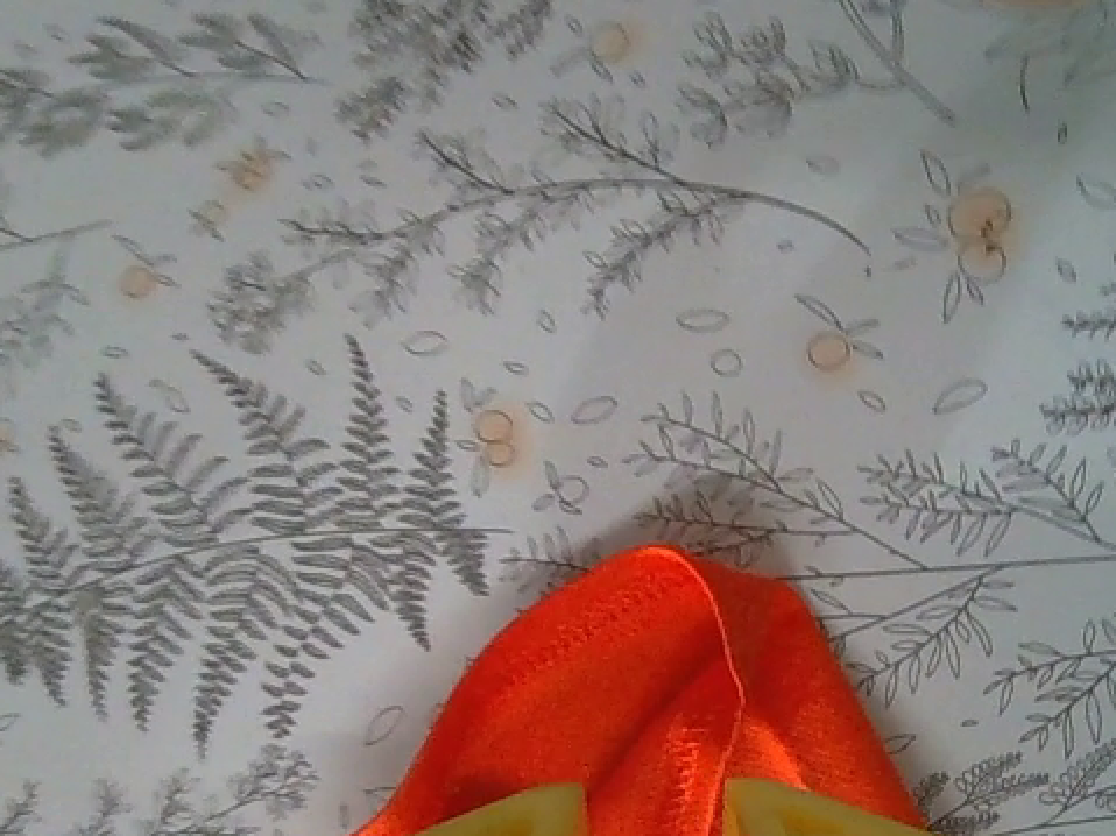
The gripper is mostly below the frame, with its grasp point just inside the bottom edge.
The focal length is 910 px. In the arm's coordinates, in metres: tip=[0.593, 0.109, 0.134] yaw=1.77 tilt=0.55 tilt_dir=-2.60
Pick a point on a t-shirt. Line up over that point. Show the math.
T-shirt: pixel (592, 664)
Spot straight below the gripper: (742, 689)
Gap right in the image ≈ -0.031 m
Gap up in the image ≈ 0.004 m
Image right, in the arm's axes = (cos(yaw), sin(yaw)) = (cos(1.77), sin(1.77)) = (-0.198, 0.980)
Image up, in the arm's axes = (-sin(yaw), cos(yaw)) = (-0.980, -0.198)
Move = gap right × image right + gap up × image up = -0.031 × (-0.198, 0.980) + 0.004 × (-0.980, -0.198) = (0.002, -0.031) m
Target = tip + move = (0.593, 0.109) + (0.002, -0.031) = (0.595, 0.078) m
Length of the move = √(0.002² + (-0.031)²) = 0.031 m
Lined up before moving (within 0.02 m)? 0.031 ≥ 0.02, so no
